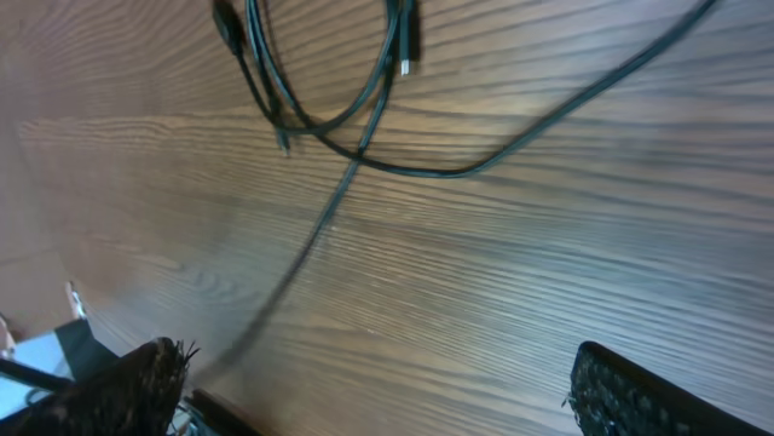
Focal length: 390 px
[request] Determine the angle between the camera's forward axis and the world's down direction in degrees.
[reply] 40
